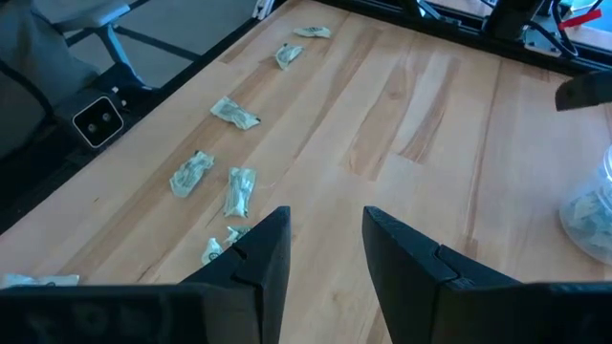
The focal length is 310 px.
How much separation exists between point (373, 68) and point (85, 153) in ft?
1.228

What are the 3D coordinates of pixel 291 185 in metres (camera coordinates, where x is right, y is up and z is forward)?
(-0.013, -0.016, 0.319)

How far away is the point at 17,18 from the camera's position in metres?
0.529

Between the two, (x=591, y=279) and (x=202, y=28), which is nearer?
(x=591, y=279)

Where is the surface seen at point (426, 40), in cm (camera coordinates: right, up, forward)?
(19.9, 21.1, 50.5)

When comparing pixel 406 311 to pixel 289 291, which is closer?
pixel 406 311

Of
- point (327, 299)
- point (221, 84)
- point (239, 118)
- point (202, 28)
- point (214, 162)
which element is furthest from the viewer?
point (202, 28)

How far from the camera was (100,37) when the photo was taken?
29.89 inches

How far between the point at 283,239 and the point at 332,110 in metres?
0.324

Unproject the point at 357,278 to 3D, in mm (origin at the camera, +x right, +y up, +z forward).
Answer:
(46, -93, 266)

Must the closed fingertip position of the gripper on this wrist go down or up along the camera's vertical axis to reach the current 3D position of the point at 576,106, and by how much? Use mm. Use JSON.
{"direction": "up", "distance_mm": 62}

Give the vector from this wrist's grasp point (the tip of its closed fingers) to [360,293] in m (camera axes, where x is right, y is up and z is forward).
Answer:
(0.036, -0.084, 0.150)

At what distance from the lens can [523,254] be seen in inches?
11.29

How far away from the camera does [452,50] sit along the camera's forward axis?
1.612 feet

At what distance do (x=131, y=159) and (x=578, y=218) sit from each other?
445mm

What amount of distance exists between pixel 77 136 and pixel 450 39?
0.535 meters

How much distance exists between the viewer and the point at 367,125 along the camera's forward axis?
378mm

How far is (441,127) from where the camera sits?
0.383m

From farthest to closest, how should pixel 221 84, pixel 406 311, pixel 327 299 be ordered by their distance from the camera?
pixel 221 84, pixel 327 299, pixel 406 311

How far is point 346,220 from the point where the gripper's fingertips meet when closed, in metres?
0.194

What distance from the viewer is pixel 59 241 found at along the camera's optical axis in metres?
0.271

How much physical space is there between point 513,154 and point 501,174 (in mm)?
40

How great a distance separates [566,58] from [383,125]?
321 mm

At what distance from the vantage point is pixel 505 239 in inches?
11.62

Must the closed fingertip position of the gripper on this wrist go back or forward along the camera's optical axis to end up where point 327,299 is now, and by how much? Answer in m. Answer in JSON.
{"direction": "forward", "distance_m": 0.146}

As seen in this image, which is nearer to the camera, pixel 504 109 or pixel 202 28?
pixel 504 109

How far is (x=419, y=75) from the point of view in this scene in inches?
17.52
